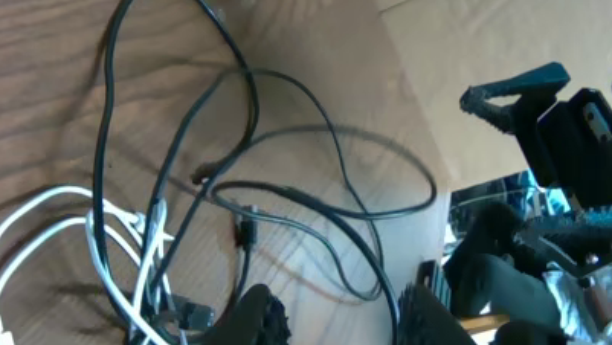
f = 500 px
Say the depth of the spot at (333, 270). Give it in millimeters. Answer: 494 mm, roughly.
Between the spot at (380, 286) and the spot at (547, 251), what's closest to the camera? Answer: The spot at (547, 251), it seems.
How far would I have to move to get from the spot at (368, 229) to the spot at (333, 270) in a straight line in millimeters? Answer: My estimate is 115 mm.
What is the distance between the spot at (214, 26) and the spot at (170, 145), measured point to point in millimeters? Answer: Approximately 141 mm.
depth of the spot at (368, 229)
Give it in millimeters. Answer: I'd say 595 mm.
Can you see whether the spot at (170, 145) or the spot at (605, 219) is farther from the camera? Answer: The more distant is the spot at (170, 145).
Depth reading at the spot at (214, 26) in millimeters? Answer: Around 435 mm.
Kindly provide the distance between the spot at (380, 286) and the spot at (605, 219). Give it in millimeters. Answer: It comes to 334 mm.
